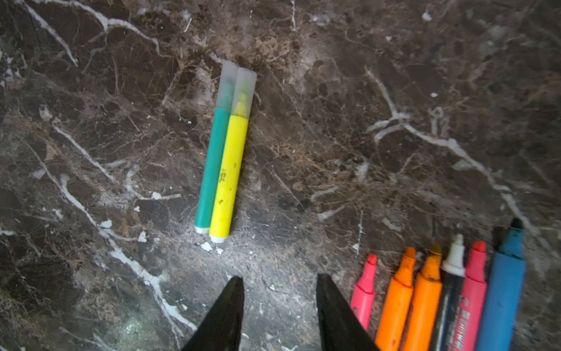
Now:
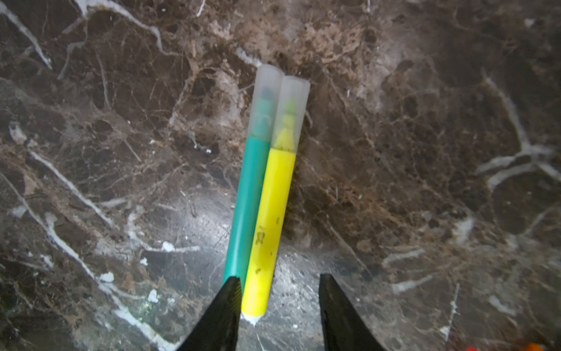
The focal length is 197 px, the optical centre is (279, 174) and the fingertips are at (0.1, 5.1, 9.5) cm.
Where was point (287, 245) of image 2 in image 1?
[244, 189]
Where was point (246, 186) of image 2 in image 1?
[213, 142]
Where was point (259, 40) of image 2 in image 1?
[225, 47]
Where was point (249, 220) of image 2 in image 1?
[215, 167]
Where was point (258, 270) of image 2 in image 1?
[221, 201]
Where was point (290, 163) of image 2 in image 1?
[244, 125]
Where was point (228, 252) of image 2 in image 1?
[200, 192]
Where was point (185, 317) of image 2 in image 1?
[167, 253]
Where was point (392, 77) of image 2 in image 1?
[310, 71]
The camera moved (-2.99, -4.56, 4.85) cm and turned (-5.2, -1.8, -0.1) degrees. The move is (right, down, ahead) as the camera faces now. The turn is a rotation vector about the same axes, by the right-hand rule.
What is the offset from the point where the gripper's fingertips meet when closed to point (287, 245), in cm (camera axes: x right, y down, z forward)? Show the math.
Same point in image 1: (244, 189)
Lens distortion: small
Without the rotation = (244, 189) rotated by (5.2, 1.8, 0.1) degrees = (250, 171)
Shift in y = 171 − 245 = -74 px
Pixels from centre = 171 − 174 = -3 px
Depth = (focal length × move down − pixels from centre × move ahead) / shift = (197 × (-4.56) − (-3) × 4.85) / (-74) = (-898.32 − (-14.55)) / (-74) = -883.77 / (-74) = 11.9 cm
Right of the camera ≈ 0.5 cm
Down from the camera ≈ 4.0 cm
Offset = (right, down, depth) − fingertips = (0.5, 4.0, 11.9) − (0.1, 5.1, 9.5) = (0.4, -1.1, 2.4) cm
Would closing now pinch that exact spot? no
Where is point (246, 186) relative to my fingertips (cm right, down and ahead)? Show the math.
Same point in image 1: (213, 142)
Lens distortion: small
Without the rotation = (213, 142) rotated by (5.2, 1.8, 0.1) degrees = (219, 124)
Shift in y = 124 − 186 = -62 px
Pixels from centre = 124 − 174 = -50 px
Depth = (focal length × move down − pixels from centre × move ahead) / shift = (197 × (-4.56) − (-50) × 4.85) / (-62) = (-898.32 − (-242.5)) / (-62) = -655.82 / (-62) = 10.6 cm
Right of the camera = (x − centre x) × depth / focal length = (246 − 279) × 10.6 / 197 = -1.8 cm
Down from the camera = (y − centre y) × depth / focal length = (186 − 174) × 10.6 / 197 = 0.6 cm
Offset = (right, down, depth) − fingertips = (-1.8, 0.6, 10.6) − (0.1, 5.1, 9.5) = (-1.9, -4.5, 1.1) cm
Would closing now pinch that exact spot? no
